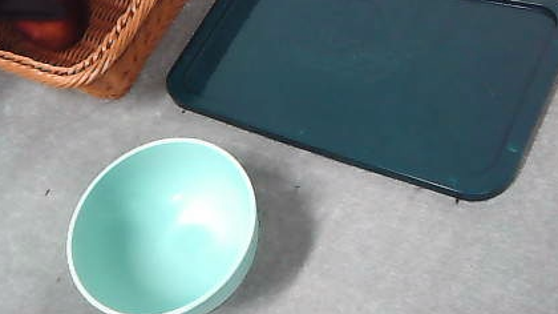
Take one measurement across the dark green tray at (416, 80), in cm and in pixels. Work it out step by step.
True size ≈ 27.0 cm
Opposite edges: (214, 5), (544, 109)
Size in the image = √((544 − 214)² + (109 − 5)²) = 346 px
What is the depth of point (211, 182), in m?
0.39
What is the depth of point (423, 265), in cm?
36.0
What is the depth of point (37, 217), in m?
0.46
